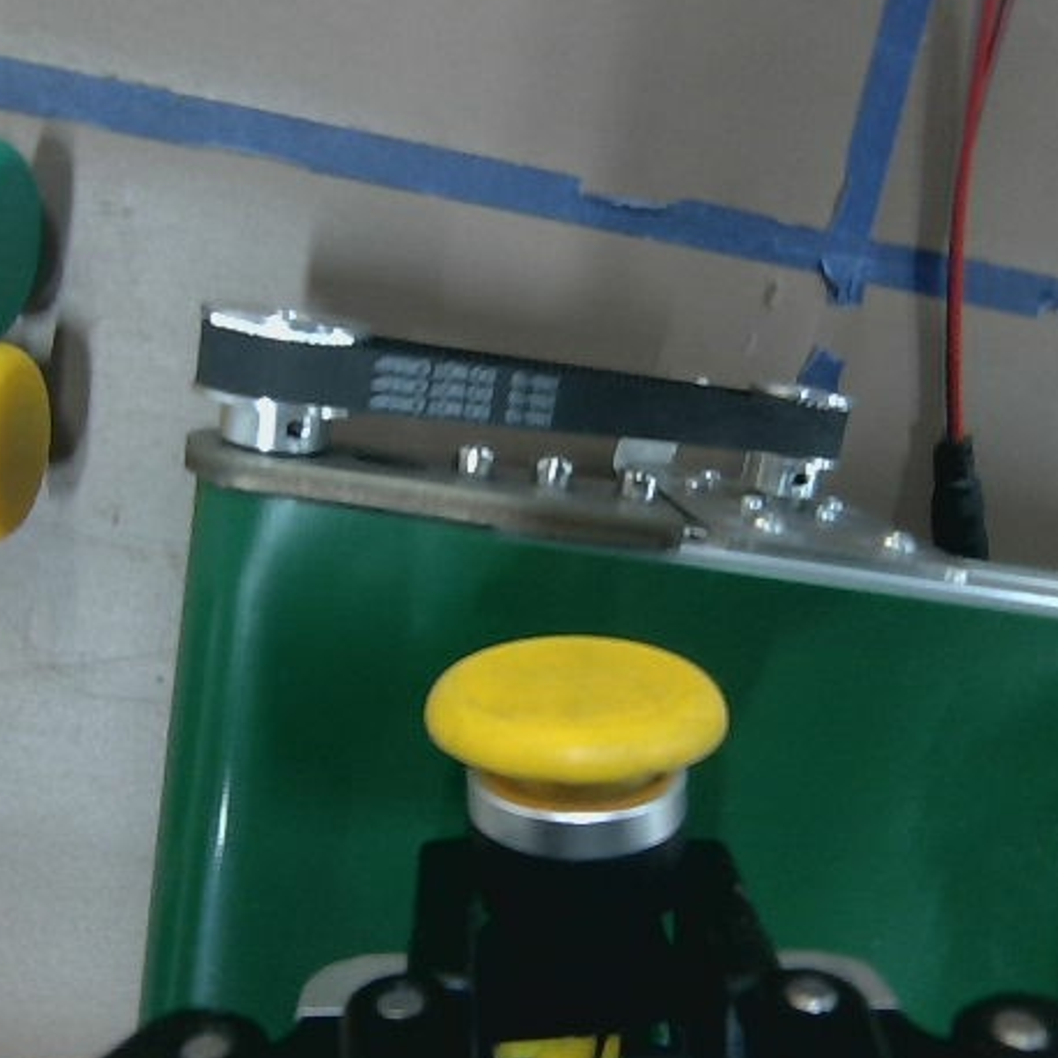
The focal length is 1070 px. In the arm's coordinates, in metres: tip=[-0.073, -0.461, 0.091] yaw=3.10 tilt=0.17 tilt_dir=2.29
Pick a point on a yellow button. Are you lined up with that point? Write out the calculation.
Yellow button: pixel (572, 707)
Going straight down, the gripper lands at: (571, 907)
Offset right in the image ≈ -0.002 m
Offset up in the image ≈ 0.038 m
Image right, in the arm's axes = (cos(yaw), sin(yaw)) = (cos(3.10), sin(3.10)) = (-0.999, 0.042)
Image up, in the arm's axes = (-sin(yaw), cos(yaw)) = (-0.042, -0.999)
Move = offset right · image right + offset up · image up = -0.002 · (-0.999, 0.042) + 0.038 · (-0.042, -0.999) = (0.000, -0.038) m
Target = tip + move = (-0.073, -0.461) + (0.000, -0.038) = (-0.073, -0.499) m
Length of the move = √(0.000² + (-0.038)²) = 0.038 m
Lined up (within 0.02 m)? 0.038 ≥ 0.02, so no
